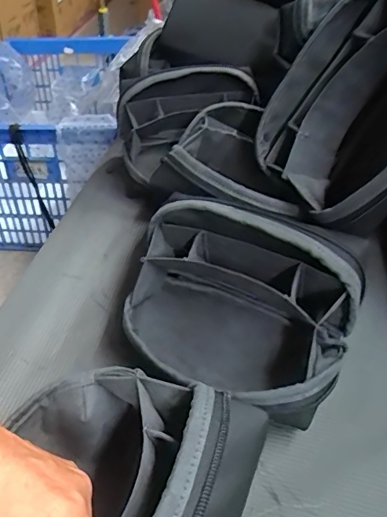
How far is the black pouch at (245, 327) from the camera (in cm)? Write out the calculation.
Edge pixels: (134, 285), (346, 350)
Actual span ≈ 17.3 cm
Span in the image = √((346 - 134)² + (350 - 285)²) = 222 px
Focal length ≈ 460 px
Distance from the camera = focal length · actual span / span in the image = 460 · 17.3 / 222 = 35.8 cm
